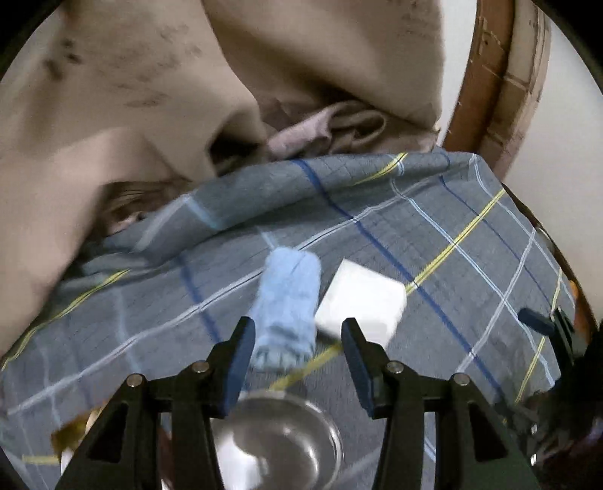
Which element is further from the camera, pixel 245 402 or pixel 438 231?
pixel 438 231

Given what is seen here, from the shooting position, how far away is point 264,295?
194 mm

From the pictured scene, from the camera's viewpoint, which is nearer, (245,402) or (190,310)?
(245,402)

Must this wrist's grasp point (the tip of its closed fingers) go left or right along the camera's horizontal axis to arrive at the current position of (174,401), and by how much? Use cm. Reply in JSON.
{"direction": "left", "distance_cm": 3.9}

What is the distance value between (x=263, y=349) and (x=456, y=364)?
0.656ft

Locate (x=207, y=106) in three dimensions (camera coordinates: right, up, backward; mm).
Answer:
(-57, 97, -114)

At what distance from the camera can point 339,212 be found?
0.968 ft

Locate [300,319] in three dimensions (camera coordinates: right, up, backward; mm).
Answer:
(3, -46, -176)

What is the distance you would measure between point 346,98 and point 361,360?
32.6 centimetres

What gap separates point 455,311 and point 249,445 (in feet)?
0.819

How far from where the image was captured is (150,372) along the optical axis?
0.185 meters

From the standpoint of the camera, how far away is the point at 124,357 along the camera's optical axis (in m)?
0.189

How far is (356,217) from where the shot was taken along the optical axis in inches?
11.50

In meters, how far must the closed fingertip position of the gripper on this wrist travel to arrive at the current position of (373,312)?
0.088

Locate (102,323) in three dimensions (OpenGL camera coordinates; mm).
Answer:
(-243, -79, -204)

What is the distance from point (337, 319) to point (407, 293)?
0.099m

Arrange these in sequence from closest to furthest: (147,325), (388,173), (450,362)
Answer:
(450,362)
(147,325)
(388,173)

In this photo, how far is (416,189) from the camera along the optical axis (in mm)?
323

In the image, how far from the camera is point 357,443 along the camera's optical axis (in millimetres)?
156

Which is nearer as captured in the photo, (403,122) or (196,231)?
(196,231)

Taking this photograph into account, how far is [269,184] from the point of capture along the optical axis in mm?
215

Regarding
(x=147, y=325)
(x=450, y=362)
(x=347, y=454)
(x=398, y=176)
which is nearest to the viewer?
(x=347, y=454)

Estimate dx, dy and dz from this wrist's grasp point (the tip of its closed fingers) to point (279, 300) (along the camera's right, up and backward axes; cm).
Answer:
(-1.5, 0.2, -5.7)

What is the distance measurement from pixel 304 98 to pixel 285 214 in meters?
0.178

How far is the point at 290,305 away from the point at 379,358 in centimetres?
10.7

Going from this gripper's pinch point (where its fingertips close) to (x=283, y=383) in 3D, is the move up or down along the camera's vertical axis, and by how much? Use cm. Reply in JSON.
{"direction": "down", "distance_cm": 7.7}

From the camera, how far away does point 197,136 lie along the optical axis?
5.34 inches
